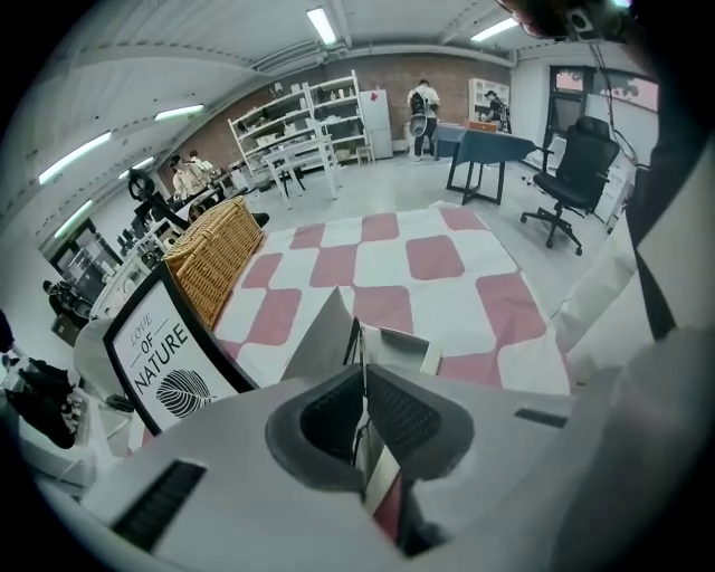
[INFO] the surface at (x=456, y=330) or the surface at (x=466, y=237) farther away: the surface at (x=466, y=237)
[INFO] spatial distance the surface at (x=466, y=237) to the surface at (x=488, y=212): 65.0 in
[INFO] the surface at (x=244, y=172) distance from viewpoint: 129.7 in
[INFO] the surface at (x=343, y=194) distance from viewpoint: 83.0 in
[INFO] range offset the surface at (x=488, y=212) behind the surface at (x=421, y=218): 41.1 in
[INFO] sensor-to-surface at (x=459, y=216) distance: 10.0 in
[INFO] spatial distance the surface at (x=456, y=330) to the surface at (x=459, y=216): 8.2 in
